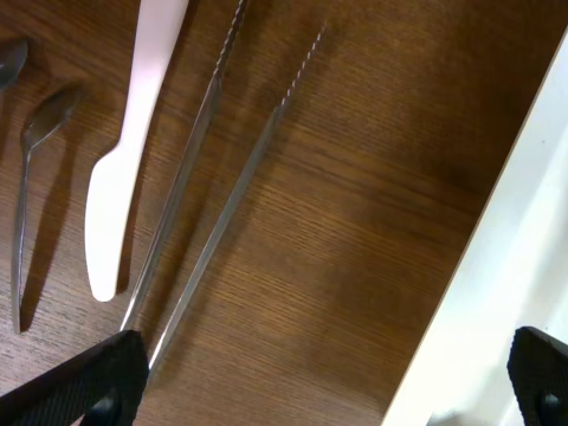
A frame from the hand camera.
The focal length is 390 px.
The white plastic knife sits 157 mm from the gripper's fingertips.
